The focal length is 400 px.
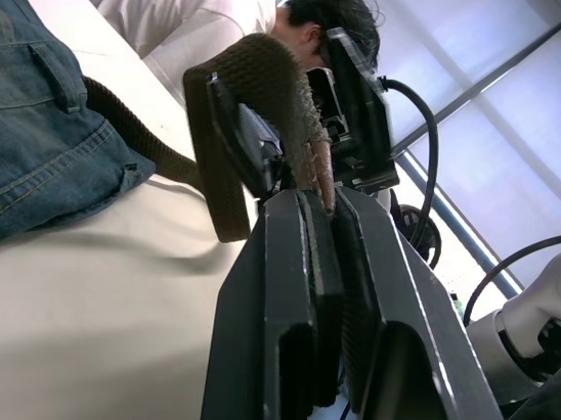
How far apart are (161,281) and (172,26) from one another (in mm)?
739

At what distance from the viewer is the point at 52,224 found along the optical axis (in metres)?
0.24

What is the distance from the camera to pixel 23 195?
220 mm

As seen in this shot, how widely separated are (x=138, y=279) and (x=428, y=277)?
246 millimetres

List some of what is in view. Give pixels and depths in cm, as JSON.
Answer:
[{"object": "person", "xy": [215, 18], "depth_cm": 83.7}]

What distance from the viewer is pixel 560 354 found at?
0.27 metres

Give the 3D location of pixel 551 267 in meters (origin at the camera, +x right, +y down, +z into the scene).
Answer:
(0.199, 0.042, 0.292)

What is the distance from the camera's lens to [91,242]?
263mm

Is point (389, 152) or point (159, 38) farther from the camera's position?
point (159, 38)

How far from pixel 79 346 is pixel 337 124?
0.596 ft

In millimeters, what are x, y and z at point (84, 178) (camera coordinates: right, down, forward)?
(-134, -22, 275)

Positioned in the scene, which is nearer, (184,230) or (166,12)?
(184,230)

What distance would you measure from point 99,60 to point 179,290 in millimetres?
286

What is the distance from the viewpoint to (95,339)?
0.22m

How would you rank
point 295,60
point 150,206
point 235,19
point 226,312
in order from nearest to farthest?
1. point 226,312
2. point 295,60
3. point 150,206
4. point 235,19

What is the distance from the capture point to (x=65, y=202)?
24.4 cm

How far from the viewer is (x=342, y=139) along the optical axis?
0.733ft

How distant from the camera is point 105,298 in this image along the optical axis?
0.794ft
